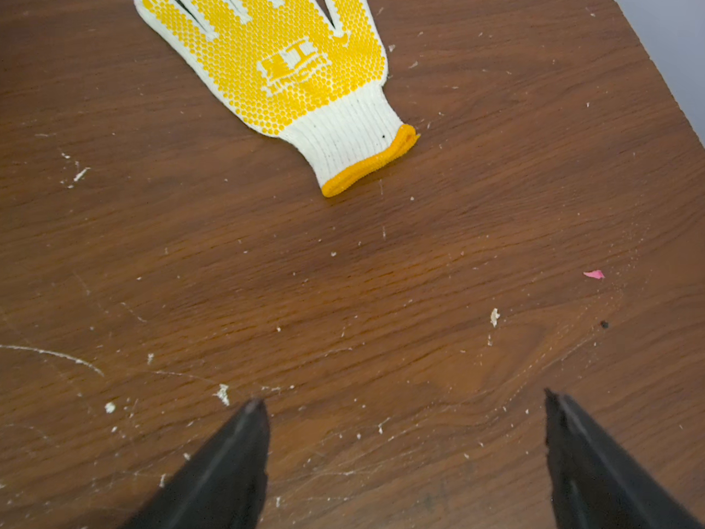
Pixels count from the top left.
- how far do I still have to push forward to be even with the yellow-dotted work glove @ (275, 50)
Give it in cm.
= 22.7
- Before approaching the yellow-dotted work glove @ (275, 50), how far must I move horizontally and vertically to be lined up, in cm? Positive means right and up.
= [-9.1, 6.6]
